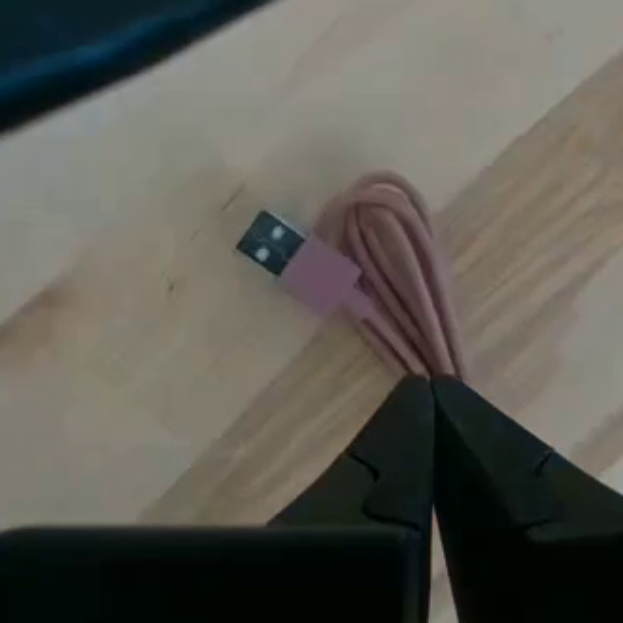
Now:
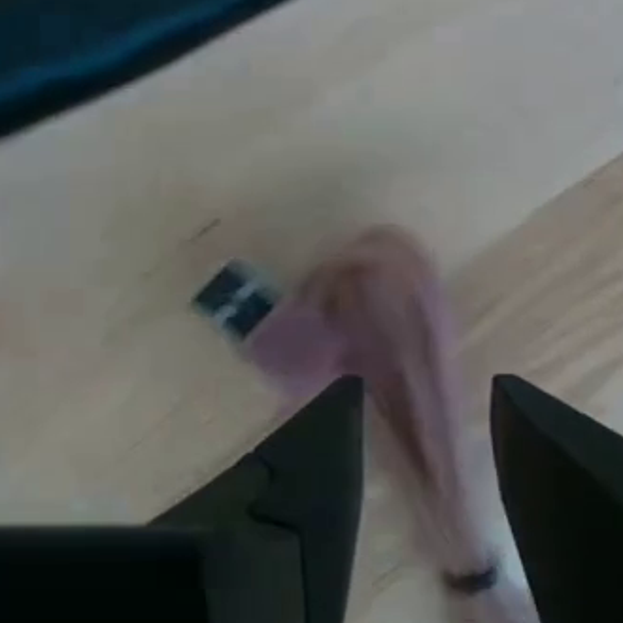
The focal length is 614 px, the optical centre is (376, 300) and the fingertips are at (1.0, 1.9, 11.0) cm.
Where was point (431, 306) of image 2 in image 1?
[426, 235]
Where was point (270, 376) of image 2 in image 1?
[306, 305]
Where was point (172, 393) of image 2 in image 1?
[230, 328]
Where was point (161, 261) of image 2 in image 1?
[206, 219]
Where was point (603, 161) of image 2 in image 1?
[552, 104]
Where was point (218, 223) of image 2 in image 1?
[245, 186]
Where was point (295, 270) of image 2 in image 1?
[312, 215]
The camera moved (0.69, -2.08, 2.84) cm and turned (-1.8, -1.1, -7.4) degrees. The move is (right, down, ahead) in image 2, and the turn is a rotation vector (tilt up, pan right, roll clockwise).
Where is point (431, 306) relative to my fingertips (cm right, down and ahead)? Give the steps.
Match in image 1: (426, 235)
Lens distortion: small
With the camera's turn undone = (426, 235) rotated by (1.8, 1.1, 7.4) degrees = (447, 223)
Disparity in y = 223 - 306 = -83 px
Pixels from centre = 223 - 300 = -77 px
Depth = (focal length · move down - pixels from centre · move ahead) / disparity = (614 · (-2.08) - (-77) · 2.84) / (-83) = (-1277.12 - (-218.68)) / (-83) = -1058.44 / (-83) = 12.8 cm
Right of the camera = (x - centre x) · depth / focal length = (431 - 376) · 12.8 / 614 = 1.1 cm
Down from the camera = (y - centre y) · depth / focal length = (306 - 300) · 12.8 / 614 = 0.1 cm
From the fingertips = (right, down, depth) - fingertips = (1.1, 0.1, 12.8) - (1.0, 1.9, 11.0) = (0.1, -1.8, 1.8) cm
Is that point where the fingertips would close? no
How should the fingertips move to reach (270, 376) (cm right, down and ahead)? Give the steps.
Match in image 1: (306, 305)
Lens distortion: small
With the camera's turn undone = (306, 305) rotated by (1.8, 1.1, 7.4) degrees = (319, 277)
Disparity in y = 277 - 376 = -99 px
Pixels from centre = 277 - 300 = -23 px
Depth = (focal length · move down - pixels from centre · move ahead) / disparity = (614 · (-2.08) - (-23) · 2.84) / (-99) = (-1277.12 - (-65.32)) / (-99) = -1211.8 / (-99) = 12.2 cm
Right of the camera = (x - centre x) · depth / focal length = (270 - 376) · 12.2 / 614 = -2.1 cm
Down from the camera = (y - centre y) · depth / focal length = (376 - 300) · 12.2 / 614 = 1.5 cm
From the fingertips = (right, down, depth) - fingertips = (-2.1, 1.5, 12.2) - (1.0, 1.9, 11.0) = (-3.1, -0.4, 1.2) cm
Is that point where the fingertips would close? maybe
